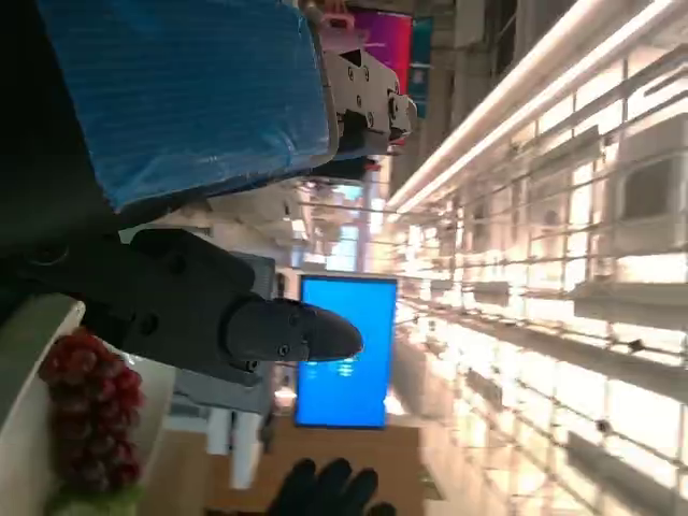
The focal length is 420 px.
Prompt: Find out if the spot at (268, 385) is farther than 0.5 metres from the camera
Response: Yes

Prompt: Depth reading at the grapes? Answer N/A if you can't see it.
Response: About 0.4 metres

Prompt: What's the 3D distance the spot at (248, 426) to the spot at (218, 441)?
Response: About 0.1 metres

